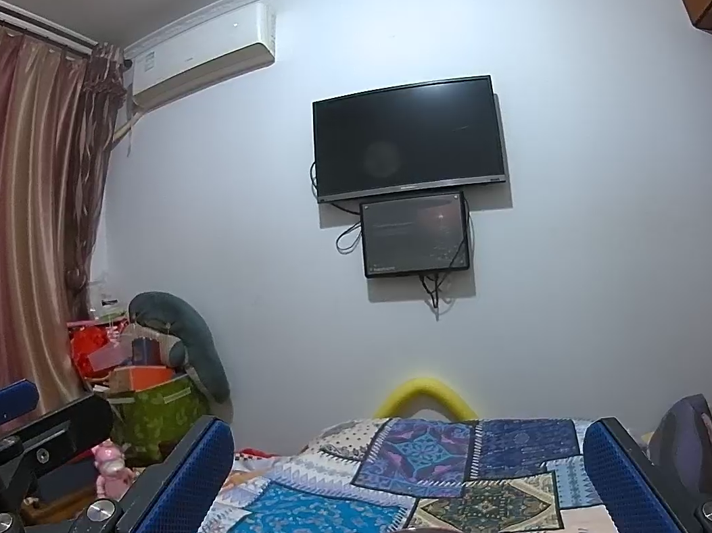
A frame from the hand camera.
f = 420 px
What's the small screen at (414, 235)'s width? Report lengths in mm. 391 mm
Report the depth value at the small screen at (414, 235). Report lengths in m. 1.527 m
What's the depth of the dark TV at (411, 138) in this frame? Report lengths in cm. 150.2 cm
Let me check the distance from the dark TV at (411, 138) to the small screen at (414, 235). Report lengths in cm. 37.7 cm
